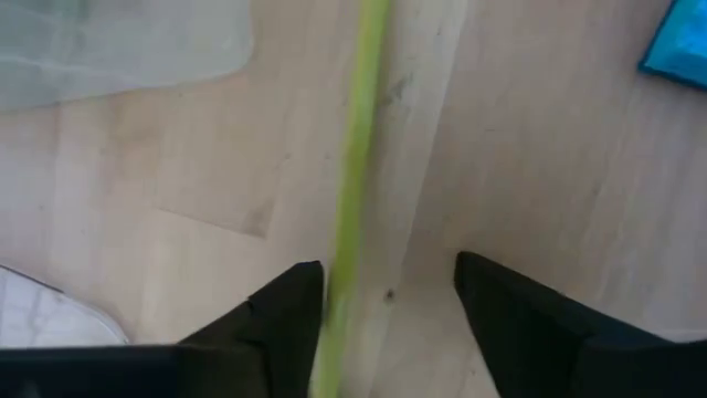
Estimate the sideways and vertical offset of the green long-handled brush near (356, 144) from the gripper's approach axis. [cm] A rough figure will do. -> Move the gripper 1 cm to the left and 4 cm up.
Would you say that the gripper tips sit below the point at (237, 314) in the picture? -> No.
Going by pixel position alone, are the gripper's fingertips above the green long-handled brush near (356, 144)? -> No.
